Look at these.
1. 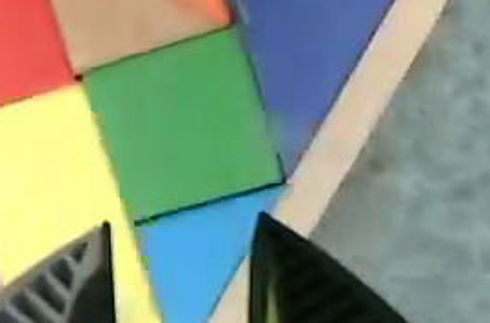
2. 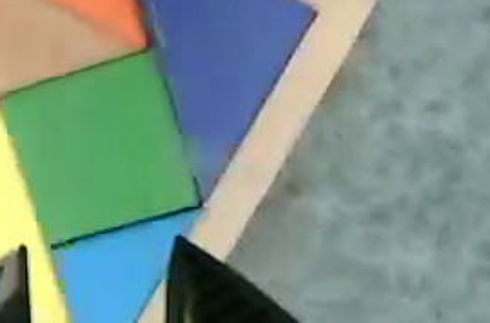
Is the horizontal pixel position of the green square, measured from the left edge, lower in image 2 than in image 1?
Yes.
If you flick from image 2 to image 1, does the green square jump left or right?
Right.
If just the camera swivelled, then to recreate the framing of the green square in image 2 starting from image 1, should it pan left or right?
Right.
